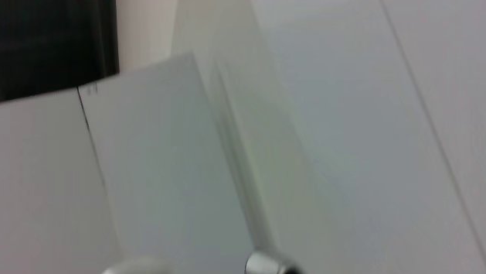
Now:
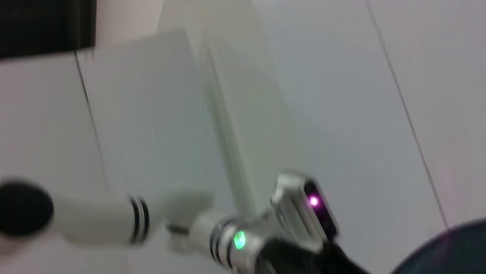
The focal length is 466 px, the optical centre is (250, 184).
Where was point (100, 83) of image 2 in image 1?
[105, 120]
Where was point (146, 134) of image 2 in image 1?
[155, 174]
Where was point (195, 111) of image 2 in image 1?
[208, 146]
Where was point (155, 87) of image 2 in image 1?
[163, 121]
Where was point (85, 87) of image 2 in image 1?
[88, 125]
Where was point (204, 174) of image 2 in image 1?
[219, 217]
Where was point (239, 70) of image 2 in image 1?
[252, 101]
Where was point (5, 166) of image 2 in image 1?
[4, 217]
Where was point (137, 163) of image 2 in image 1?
[146, 207]
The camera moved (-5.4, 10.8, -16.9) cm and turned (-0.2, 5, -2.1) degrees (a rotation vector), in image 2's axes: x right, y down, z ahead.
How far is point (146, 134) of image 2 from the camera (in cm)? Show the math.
Same point in image 1: (155, 174)
Lens distortion: small
Without the rotation = (155, 174) rotated by (0.2, -5, 2.1) degrees = (112, 168)
Shift in x = 112 - 146 = -34 px
Pixels from centre = 112 - 250 = -138 px
Depth = (focal length · move right - pixels from centre · move ahead) / shift = (466 · (-5.4) - (-138) · (-16.9)) / (-34) = (-2516.4 - 2332.2) / (-34) = -4848.6 / (-34) = 142.6 cm
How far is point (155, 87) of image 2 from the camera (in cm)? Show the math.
Same point in image 1: (163, 121)
Lens distortion: small
Without the rotation = (163, 121) rotated by (0.2, -5, 2.1) degrees = (123, 114)
Shift in x = 123 - 155 = -32 px
Pixels from centre = 123 - 250 = -127 px
Depth = (focal length · move right - pixels from centre · move ahead) / shift = (466 · (-5.4) - (-127) · (-16.9)) / (-32) = (-2516.4 - 2146.3) / (-32) = -4662.7 / (-32) = 145.7 cm
